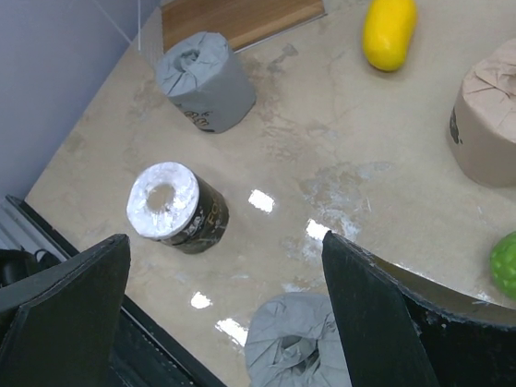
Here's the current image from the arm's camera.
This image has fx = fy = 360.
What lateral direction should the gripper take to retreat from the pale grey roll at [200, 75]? right
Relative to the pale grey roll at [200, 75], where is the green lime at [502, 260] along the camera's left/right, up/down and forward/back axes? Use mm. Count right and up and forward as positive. 287, -215, -142
